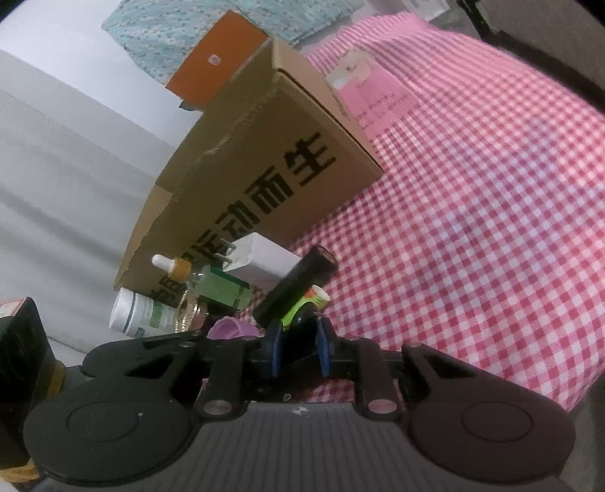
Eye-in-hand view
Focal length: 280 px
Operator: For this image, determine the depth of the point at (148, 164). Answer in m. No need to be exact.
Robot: Approximately 1.34 m.
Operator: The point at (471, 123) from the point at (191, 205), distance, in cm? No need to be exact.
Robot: Approximately 25 cm.
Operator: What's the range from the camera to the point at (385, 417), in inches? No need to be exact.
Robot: Approximately 2 in.
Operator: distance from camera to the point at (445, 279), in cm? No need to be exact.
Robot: Approximately 17 cm.
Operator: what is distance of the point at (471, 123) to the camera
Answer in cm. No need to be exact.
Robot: Approximately 20 cm.
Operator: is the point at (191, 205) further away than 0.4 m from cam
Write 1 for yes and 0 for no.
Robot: 0
